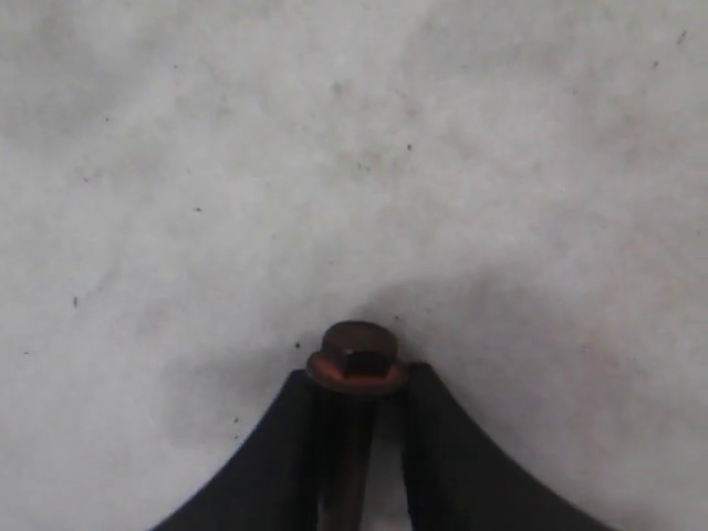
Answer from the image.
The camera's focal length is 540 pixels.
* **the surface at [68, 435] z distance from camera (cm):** 12
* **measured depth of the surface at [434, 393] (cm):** 10
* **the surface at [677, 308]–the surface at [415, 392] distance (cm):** 6
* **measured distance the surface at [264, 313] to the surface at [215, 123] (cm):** 4
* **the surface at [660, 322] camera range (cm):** 11
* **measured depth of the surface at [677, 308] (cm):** 11
